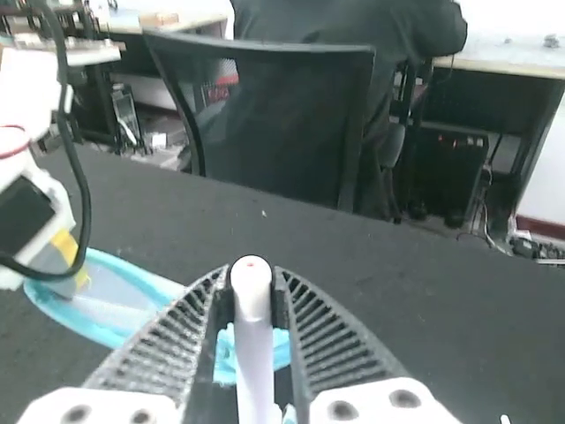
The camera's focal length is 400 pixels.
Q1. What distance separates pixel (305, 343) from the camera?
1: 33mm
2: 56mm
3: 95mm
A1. 3

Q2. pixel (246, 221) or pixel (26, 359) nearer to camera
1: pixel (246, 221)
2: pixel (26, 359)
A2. 2

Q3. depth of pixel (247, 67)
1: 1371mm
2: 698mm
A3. 2

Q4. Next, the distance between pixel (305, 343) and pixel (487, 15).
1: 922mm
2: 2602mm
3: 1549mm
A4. 3

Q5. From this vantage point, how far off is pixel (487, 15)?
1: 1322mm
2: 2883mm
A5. 1

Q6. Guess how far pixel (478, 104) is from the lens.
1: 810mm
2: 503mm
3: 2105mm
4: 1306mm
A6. 4

